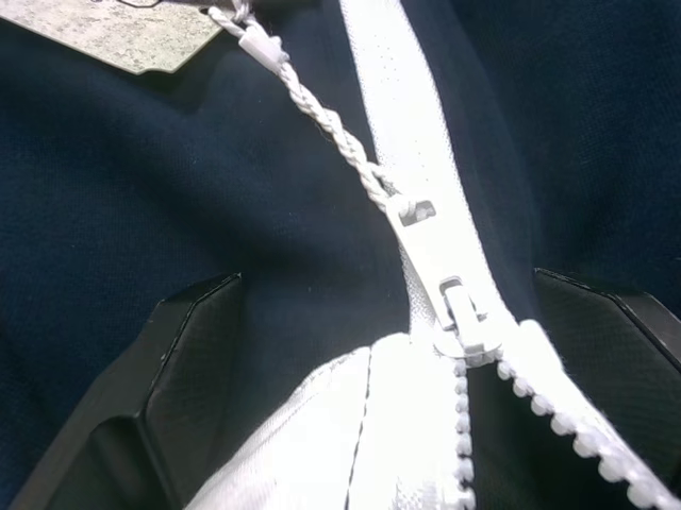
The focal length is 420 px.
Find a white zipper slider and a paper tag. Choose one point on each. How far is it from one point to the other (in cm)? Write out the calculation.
White zipper slider: pixel (421, 228), depth ≈ 9.0 cm
Paper tag: pixel (138, 36), depth ≈ 10.7 cm
Gap in the image plane ≈ 8.6 cm
Depth gap = 10.7 - 9.0 = 1.7 cm
Total distance = sqrt(gap in the image plane^2 + depth gap^2) = sqrt(8.6^2 + 1.7^2) = 8.8 cm
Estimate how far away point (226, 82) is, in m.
0.11
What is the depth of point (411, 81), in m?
0.10
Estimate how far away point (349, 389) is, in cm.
7.7
